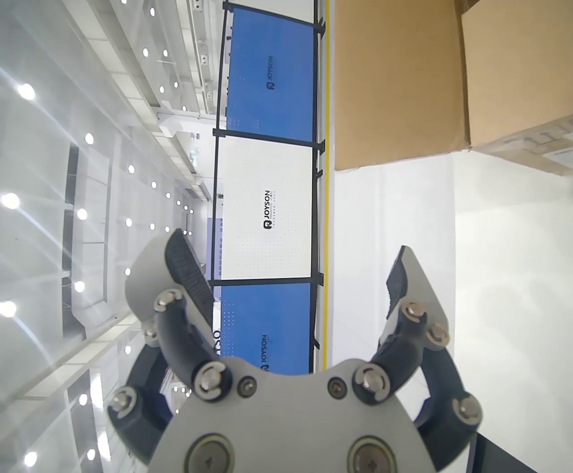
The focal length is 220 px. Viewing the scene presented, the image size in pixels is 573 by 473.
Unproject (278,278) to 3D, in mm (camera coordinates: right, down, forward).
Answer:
(-143, 427, 2193)

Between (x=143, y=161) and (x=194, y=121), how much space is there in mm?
3580

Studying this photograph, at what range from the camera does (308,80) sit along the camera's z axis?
91.55 inches

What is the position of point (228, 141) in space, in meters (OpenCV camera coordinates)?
(-0.635, -0.930, 2.070)

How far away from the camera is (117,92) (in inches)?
349.35

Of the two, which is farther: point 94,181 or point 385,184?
point 94,181

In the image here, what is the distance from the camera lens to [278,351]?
216.3 centimetres

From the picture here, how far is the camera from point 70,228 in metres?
7.625

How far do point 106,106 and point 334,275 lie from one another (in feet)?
39.800

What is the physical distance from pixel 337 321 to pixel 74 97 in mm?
11345

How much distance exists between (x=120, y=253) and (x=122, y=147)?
5.179 metres

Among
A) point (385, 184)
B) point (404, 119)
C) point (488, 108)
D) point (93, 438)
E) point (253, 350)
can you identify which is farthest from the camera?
point (93, 438)

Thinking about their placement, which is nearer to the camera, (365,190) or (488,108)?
(488,108)

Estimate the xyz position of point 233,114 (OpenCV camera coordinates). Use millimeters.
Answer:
(-592, -1210, 2089)

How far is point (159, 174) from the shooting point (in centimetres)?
1202.1

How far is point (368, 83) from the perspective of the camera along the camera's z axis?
0.216 m

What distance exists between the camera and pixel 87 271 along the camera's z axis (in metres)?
8.413

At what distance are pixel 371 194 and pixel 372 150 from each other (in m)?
1.433

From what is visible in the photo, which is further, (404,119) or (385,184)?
(385,184)

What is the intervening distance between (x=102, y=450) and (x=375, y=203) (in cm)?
1300.8

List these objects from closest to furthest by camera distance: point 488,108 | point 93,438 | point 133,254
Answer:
point 488,108
point 93,438
point 133,254

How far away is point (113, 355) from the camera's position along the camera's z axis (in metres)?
8.492

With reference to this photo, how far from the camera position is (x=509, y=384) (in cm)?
24.6
